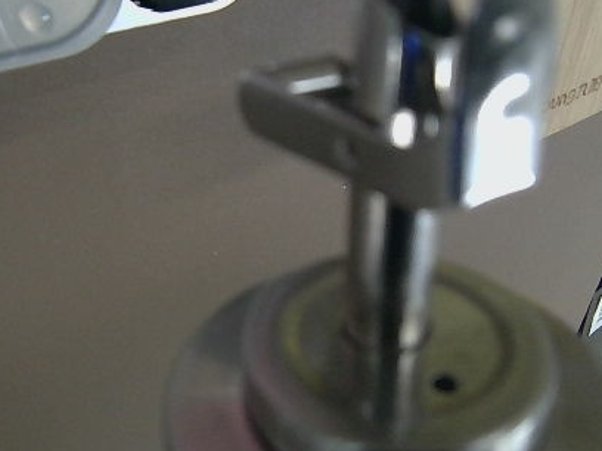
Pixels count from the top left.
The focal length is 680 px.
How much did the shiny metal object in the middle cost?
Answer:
Can't tell from the photo.
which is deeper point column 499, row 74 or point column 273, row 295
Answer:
point column 273, row 295
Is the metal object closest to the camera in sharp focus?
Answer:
No, it looks quite blurry.
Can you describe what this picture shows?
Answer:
A blurry close-up of a shiny metal object with an upright stem on a round base, set against a plain grey-brown surface, with parts of a few other items at the edges.
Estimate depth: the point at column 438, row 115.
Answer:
8.6 cm
